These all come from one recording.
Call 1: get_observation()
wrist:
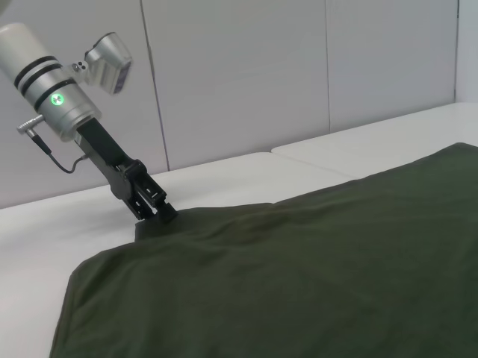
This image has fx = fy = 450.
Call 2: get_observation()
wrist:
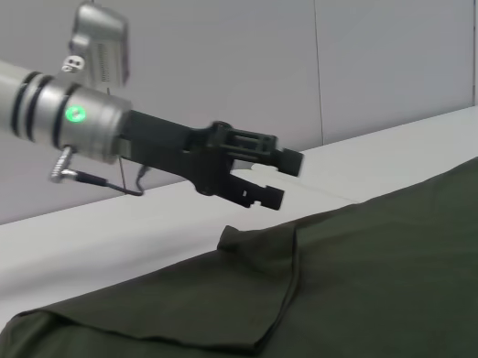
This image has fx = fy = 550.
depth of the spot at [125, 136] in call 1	80.1 cm
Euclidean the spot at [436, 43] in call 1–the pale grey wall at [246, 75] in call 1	50.4 cm
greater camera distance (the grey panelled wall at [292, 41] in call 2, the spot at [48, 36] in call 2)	the grey panelled wall at [292, 41] in call 2
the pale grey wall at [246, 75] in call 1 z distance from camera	88.0 cm
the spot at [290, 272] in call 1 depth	41.8 cm
